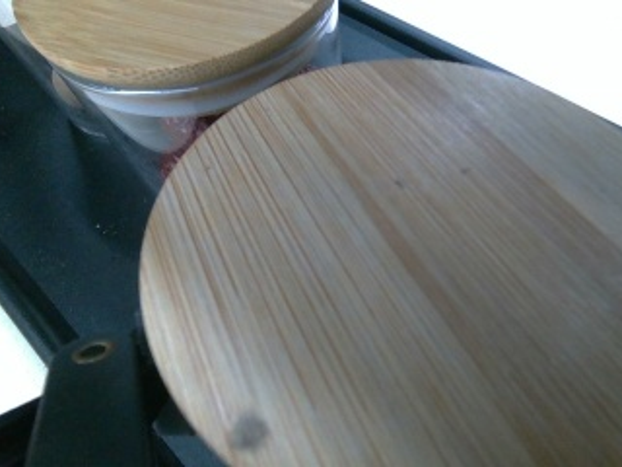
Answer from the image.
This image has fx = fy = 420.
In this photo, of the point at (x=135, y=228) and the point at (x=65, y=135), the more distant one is the point at (x=65, y=135).
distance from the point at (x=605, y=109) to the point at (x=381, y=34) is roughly 11.5 centimetres
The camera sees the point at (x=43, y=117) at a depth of 20.2 centimetres.
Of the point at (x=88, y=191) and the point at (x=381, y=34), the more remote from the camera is the point at (x=381, y=34).
